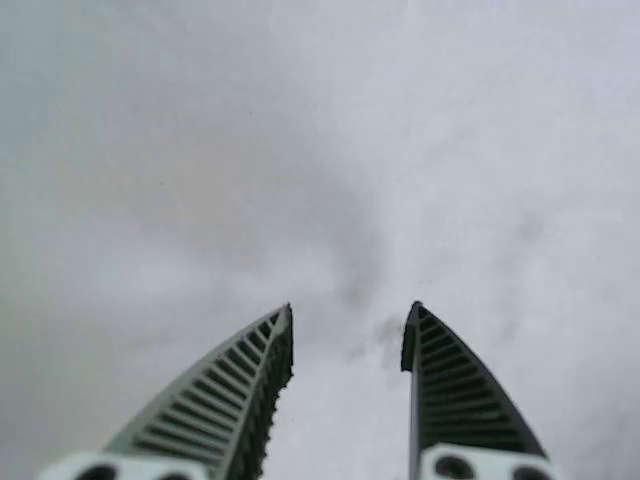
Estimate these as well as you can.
I'd like the distance from the camera to pixel x=623, y=456. 148 mm
How far back from the lens is pixel x=581, y=193? 130 mm
i need the depth for pixel x=453, y=114 126 mm
